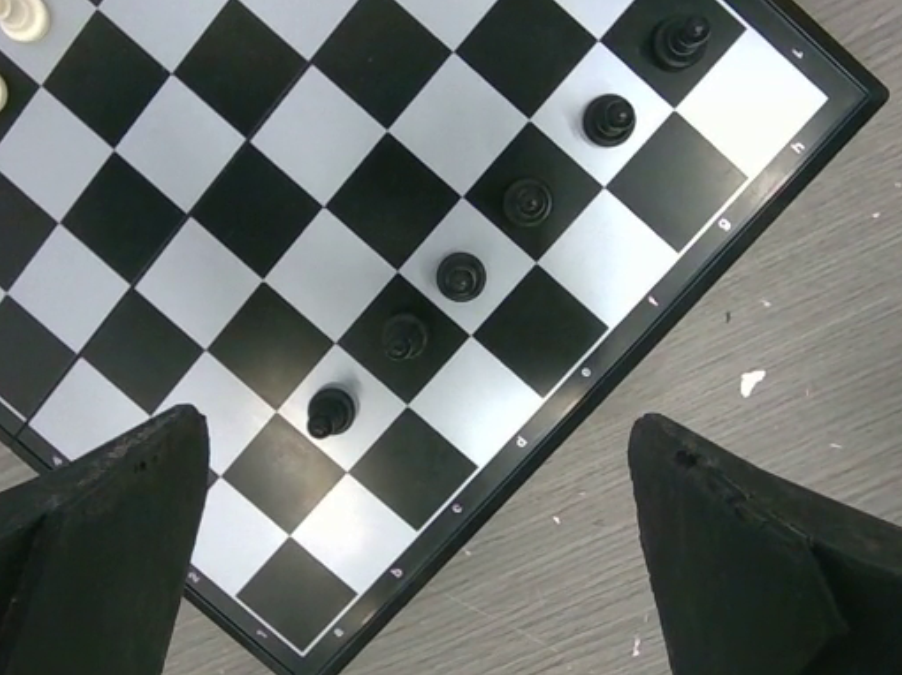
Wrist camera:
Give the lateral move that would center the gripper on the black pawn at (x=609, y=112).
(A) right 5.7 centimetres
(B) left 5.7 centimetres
A
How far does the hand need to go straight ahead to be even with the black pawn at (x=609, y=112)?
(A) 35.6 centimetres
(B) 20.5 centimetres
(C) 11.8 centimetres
C
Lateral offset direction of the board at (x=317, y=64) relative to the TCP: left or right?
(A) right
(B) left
B
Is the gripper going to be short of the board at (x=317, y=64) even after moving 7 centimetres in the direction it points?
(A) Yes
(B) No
A
